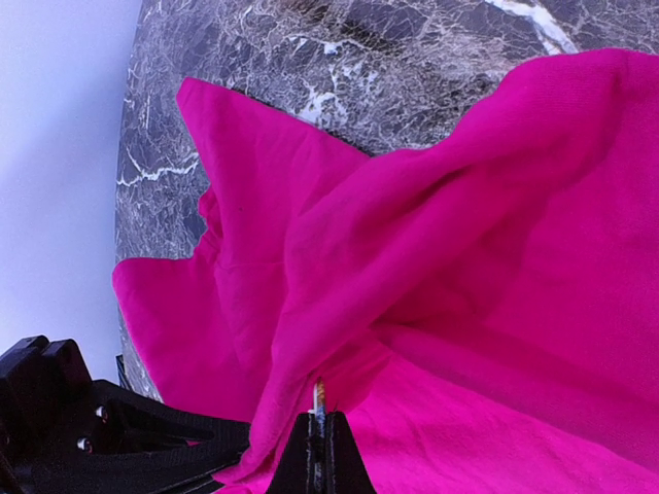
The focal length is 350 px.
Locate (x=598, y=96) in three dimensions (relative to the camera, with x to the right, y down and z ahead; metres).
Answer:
(0.074, -0.040, 0.067)

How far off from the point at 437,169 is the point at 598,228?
5.6cm

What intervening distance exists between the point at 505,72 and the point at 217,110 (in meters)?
0.158

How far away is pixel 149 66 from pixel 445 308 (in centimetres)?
39.5

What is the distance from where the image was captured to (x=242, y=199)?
0.578 ft

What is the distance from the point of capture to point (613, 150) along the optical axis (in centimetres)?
7.6

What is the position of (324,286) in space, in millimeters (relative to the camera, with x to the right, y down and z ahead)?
(2, 12, 110)

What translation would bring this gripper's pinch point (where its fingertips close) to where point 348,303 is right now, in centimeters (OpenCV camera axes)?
(0.8, -3.6, 0.5)

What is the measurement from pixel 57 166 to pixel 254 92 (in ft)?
1.333

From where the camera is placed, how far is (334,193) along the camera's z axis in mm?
110

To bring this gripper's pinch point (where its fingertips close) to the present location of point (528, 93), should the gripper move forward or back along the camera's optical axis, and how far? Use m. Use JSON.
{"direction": "back", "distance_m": 0.023}

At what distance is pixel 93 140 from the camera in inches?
16.92

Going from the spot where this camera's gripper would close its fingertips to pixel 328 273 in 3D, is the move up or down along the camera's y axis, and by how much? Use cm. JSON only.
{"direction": "up", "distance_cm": 4.4}

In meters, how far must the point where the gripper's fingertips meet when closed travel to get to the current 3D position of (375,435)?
0.075

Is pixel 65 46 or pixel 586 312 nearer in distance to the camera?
pixel 586 312

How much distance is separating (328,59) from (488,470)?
0.197 meters

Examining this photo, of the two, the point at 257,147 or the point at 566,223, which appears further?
the point at 257,147

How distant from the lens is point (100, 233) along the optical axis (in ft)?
1.577

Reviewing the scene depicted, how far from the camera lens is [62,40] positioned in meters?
0.352

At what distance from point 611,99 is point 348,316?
3.90 inches

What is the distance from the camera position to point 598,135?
3.02 inches

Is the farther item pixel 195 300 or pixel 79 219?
pixel 79 219

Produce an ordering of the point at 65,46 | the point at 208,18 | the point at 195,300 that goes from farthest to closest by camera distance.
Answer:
the point at 65,46 → the point at 208,18 → the point at 195,300

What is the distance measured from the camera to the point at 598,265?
3.31 inches

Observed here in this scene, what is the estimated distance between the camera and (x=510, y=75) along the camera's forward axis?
0.077m

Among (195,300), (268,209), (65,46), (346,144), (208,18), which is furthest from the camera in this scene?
(65,46)

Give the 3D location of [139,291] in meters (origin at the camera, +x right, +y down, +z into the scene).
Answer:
(-0.110, 0.027, 0.195)
